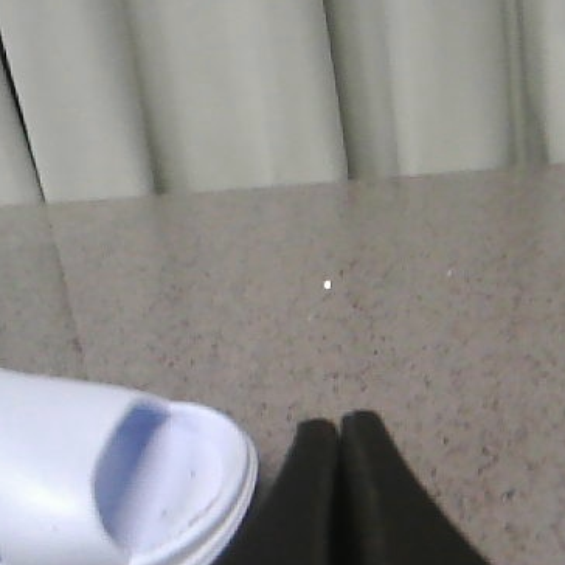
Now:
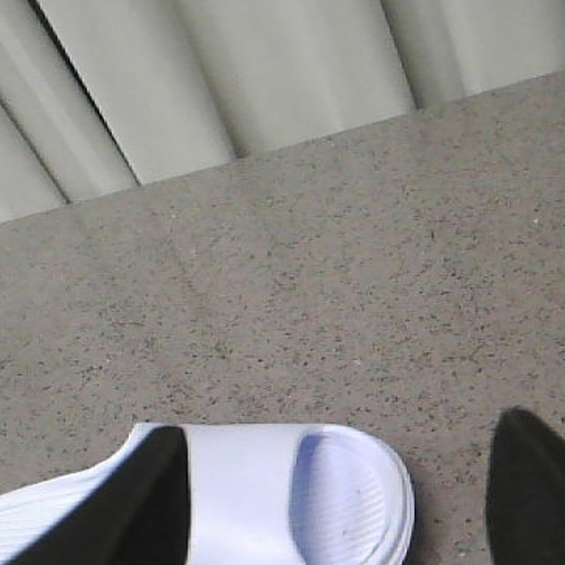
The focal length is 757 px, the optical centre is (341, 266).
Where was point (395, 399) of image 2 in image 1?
[262, 406]
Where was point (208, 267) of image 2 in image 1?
[93, 273]
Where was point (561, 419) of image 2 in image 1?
[443, 440]
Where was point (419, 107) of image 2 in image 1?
[352, 178]
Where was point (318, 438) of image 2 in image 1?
[162, 417]
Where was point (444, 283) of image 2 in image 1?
[343, 311]
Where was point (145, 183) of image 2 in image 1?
[50, 201]
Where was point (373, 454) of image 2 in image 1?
[220, 433]
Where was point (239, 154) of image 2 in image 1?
[160, 190]
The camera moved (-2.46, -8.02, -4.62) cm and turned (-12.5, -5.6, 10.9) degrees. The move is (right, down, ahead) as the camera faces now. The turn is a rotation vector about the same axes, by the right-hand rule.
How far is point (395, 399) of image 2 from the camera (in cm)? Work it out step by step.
Same point in image 1: (262, 406)
Lens distortion: small
Corrected for the turn = (262, 406) rotated by (12.5, 5.6, -10.9) degrees = (349, 245)
Parallax in y = 245 - 399 = -154 px
Pixels from centre = 245 - 266 = -21 px
Depth = (focal length * move down - pixels from centre * move ahead) / parallax = (757 * (-8.02) - (-21) * (-4.62)) / (-154) = (-6071.14 - 97.02) / (-154) = -6168.16 / (-154) = 40.1 cm
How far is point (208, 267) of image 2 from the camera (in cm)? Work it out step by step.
Same point in image 1: (93, 273)
Lens distortion: small
Corrected for the turn = (93, 273) rotated by (12.5, 5.6, -10.9) degrees = (159, 148)
Parallax in y = 148 - 267 = -119 px
Pixels from centre = 148 - 266 = -118 px
Depth = (focal length * move down - pixels from centre * move ahead) / parallax = (757 * (-8.02) - (-118) * (-4.62)) / (-119) = (-6071.14 - 545.16) / (-119) = -6616.3 / (-119) = 55.6 cm
